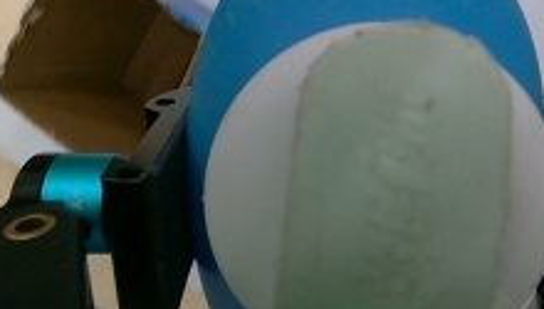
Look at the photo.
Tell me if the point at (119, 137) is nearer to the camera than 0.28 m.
no
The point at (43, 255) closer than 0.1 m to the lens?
yes
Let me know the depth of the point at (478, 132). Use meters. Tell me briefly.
Depth: 0.06 m.
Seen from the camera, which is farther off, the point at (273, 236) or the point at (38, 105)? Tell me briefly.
That's the point at (38, 105).
